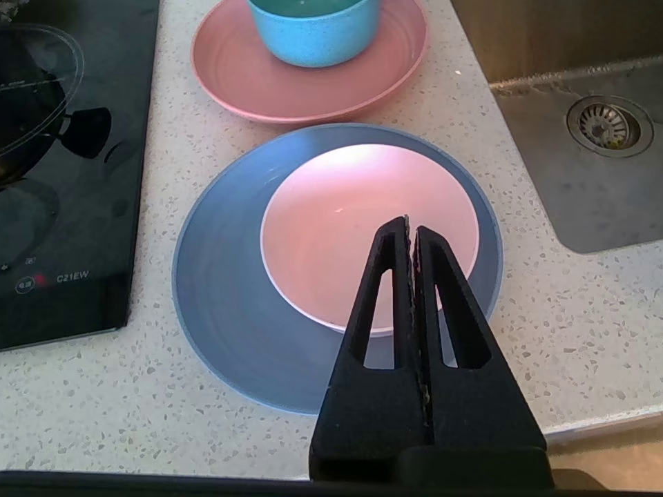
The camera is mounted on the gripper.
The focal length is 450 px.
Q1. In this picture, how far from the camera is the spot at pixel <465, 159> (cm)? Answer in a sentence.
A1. The distance from the camera to the spot at pixel <465, 159> is 32.7 centimetres.

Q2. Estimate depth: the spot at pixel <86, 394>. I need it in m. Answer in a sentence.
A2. The spot at pixel <86, 394> appears at a camera distance of 0.269 metres.

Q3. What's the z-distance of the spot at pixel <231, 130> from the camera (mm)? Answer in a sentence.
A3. The spot at pixel <231, 130> is at a depth of 362 millimetres.

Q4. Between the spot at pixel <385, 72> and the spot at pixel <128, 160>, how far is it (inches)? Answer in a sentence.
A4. The distance of the spot at pixel <128, 160> from the spot at pixel <385, 72> is about 8.5 inches.

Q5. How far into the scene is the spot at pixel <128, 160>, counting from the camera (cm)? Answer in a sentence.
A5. The spot at pixel <128, 160> has a depth from the camera of 35.3 centimetres.

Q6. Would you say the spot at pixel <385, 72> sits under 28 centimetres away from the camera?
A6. No

